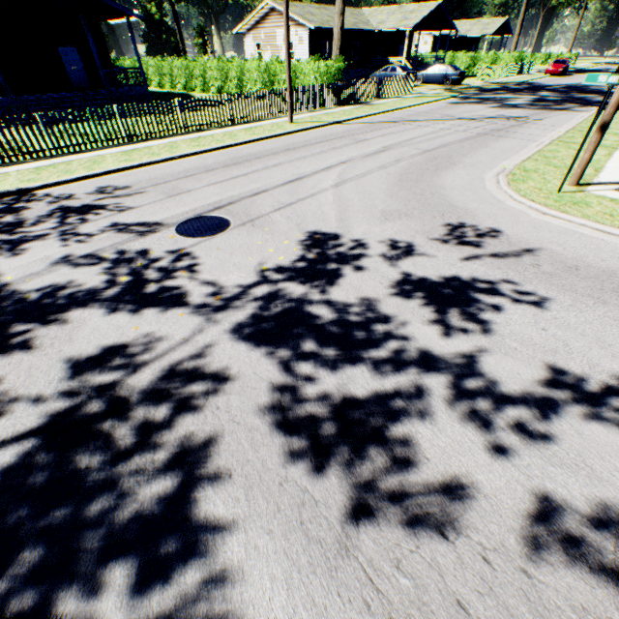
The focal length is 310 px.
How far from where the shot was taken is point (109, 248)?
5.80m

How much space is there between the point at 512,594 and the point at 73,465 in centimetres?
355

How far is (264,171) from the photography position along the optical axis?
9.40 m

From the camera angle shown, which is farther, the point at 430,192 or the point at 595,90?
the point at 595,90

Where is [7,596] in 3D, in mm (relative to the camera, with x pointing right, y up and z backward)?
(-2029, -1926, -2078)

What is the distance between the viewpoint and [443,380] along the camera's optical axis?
340 centimetres

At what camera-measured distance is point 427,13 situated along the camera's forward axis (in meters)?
32.8

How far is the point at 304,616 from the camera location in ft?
6.54

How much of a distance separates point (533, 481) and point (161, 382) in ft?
12.0

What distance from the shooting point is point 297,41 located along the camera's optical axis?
31.0m

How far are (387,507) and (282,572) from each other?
2.95 ft

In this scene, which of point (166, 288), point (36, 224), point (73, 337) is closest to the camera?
point (73, 337)

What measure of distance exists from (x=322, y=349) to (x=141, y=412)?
2037 millimetres

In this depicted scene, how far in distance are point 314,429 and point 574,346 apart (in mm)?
3341

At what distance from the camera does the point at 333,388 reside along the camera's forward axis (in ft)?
10.9

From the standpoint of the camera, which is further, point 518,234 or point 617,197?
point 617,197

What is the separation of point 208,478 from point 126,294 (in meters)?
3.24

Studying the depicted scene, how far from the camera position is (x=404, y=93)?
79.4ft

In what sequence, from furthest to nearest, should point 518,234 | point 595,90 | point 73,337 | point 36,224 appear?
point 595,90, point 36,224, point 518,234, point 73,337

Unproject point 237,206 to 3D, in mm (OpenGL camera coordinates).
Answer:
(-1701, 2431, -7305)

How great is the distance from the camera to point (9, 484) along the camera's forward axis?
8.61 ft

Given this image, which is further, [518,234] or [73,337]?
[518,234]

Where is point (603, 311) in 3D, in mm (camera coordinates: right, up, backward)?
(4042, -33, -4262)
